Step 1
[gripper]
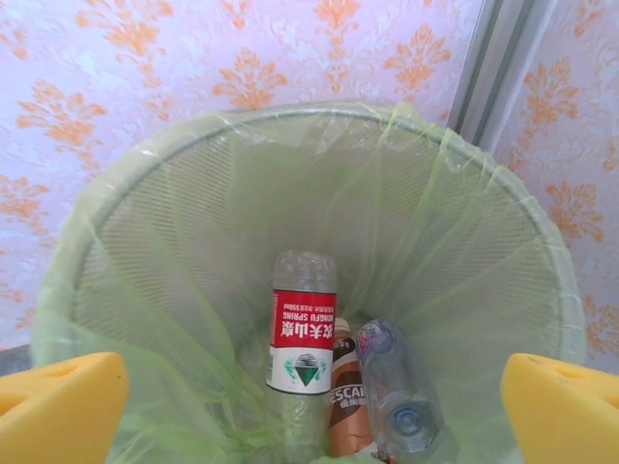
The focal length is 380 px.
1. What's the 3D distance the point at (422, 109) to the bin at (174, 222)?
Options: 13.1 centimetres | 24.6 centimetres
24.6 centimetres
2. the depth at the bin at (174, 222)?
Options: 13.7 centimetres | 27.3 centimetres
27.3 centimetres
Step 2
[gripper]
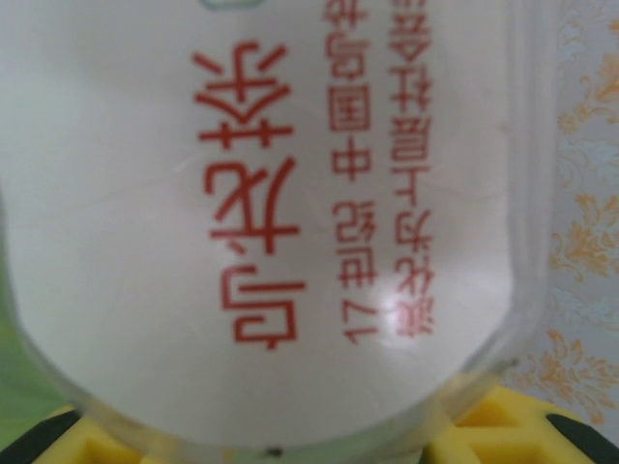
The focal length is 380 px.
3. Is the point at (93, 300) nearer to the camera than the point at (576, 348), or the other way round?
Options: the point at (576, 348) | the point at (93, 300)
the point at (93, 300)
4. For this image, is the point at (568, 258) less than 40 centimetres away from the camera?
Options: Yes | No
Yes
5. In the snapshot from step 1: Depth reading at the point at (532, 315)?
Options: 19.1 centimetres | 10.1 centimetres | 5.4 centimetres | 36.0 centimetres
19.1 centimetres
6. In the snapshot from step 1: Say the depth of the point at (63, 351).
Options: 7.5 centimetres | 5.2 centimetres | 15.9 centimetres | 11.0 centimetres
15.9 centimetres
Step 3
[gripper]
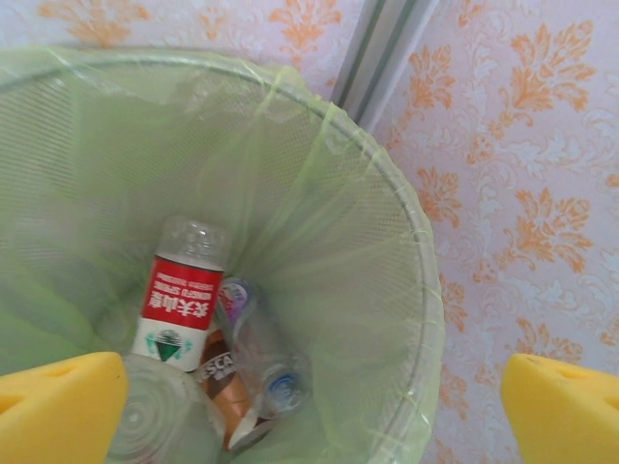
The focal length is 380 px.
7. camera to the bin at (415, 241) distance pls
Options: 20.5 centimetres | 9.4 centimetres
20.5 centimetres
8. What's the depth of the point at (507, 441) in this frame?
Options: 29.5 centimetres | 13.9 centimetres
29.5 centimetres
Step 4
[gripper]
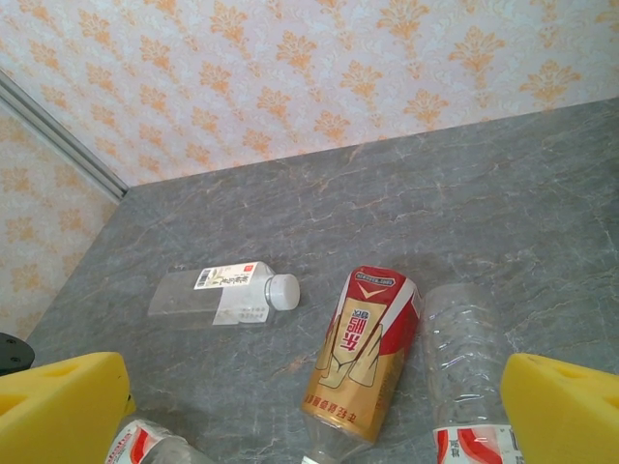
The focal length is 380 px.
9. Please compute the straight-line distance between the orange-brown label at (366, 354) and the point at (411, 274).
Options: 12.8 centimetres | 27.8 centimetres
12.8 centimetres
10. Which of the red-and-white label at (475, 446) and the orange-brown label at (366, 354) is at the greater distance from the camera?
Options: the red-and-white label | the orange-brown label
the orange-brown label
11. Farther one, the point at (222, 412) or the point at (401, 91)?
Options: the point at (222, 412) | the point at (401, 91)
the point at (401, 91)
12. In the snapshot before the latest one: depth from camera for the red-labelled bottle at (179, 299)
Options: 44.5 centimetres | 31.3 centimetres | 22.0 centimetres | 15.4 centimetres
31.3 centimetres
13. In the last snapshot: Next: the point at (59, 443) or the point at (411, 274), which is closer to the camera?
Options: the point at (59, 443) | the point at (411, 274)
the point at (59, 443)
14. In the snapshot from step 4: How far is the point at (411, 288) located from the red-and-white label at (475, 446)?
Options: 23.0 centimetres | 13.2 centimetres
13.2 centimetres
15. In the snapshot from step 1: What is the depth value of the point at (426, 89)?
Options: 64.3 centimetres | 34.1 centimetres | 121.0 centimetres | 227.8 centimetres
34.1 centimetres
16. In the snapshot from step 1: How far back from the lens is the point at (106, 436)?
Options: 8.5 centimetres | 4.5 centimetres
8.5 centimetres
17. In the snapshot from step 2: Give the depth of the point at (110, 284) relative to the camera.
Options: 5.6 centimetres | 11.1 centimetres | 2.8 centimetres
5.6 centimetres
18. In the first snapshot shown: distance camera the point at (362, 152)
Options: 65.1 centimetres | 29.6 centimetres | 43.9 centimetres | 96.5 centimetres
29.6 centimetres
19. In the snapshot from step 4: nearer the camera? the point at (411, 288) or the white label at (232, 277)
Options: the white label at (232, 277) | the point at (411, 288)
the point at (411, 288)
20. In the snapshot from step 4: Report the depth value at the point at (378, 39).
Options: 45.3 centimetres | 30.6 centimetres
45.3 centimetres
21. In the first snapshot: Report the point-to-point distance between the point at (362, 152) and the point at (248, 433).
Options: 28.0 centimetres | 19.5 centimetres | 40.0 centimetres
28.0 centimetres
